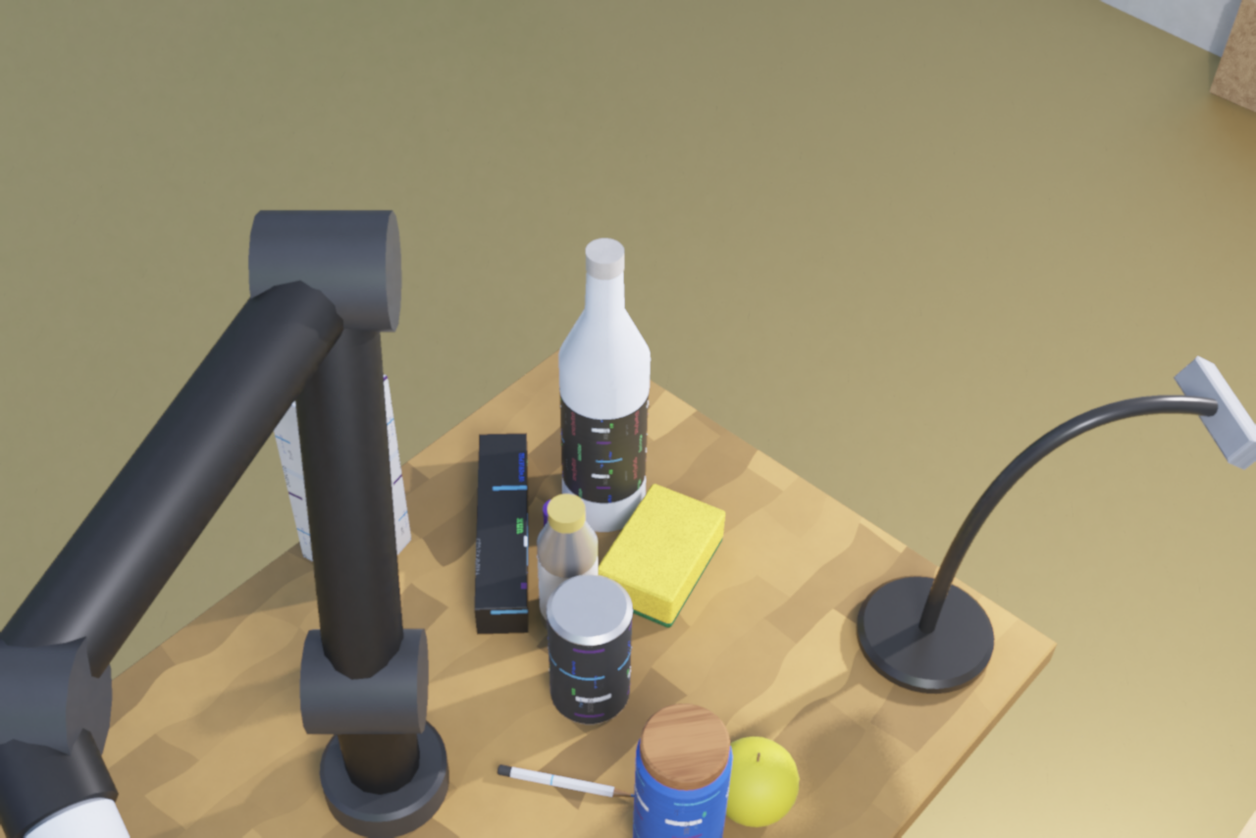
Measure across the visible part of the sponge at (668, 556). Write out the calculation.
Physical span ≈ 7.9 cm
Edges: (622, 529), (701, 575)
Span in pixels = √((701 - 622)² + (575 - 529)²) = 91 px
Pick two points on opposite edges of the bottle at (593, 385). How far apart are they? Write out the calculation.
Physical span ≈ 7.3 cm
Edges: (559, 385), (648, 385)
Span in pixels = 648 - 559 = 89 px
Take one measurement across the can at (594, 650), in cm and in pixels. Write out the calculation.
Physical span ≈ 6.3 cm
Edges: (549, 650), (630, 650)
Span in pixels = 630 - 549 = 81 px
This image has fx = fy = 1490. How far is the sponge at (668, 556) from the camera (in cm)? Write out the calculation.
Distance from the camera = focal length × physical span / span in pixels = 1490 × 7.9 / 91 = 129.4 cm
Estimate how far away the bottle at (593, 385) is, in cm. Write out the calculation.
Distance from the camera = focal length × physical span / span in pixels = 1490 × 7.3 / 89 = 122.2 cm
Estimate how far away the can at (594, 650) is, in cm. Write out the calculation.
Distance from the camera = focal length × physical span / span in pixels = 1490 × 6.3 / 81 = 115.9 cm
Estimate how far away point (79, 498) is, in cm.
228.8
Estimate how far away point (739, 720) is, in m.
1.219
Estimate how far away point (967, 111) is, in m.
3.014
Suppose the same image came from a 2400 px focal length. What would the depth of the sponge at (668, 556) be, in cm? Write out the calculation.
Distance from the camera = focal length × physical span / span in pixels = 2400 × 7.9 / 91 = 208.4 cm
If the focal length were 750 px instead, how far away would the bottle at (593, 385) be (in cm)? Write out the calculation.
Distance from the camera = focal length × physical span / span in pixels = 750 × 7.3 / 89 = 61.5 cm
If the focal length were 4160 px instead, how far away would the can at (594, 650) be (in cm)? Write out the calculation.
Distance from the camera = focal length × physical span / span in pixels = 4160 × 6.3 / 81 = 323.6 cm
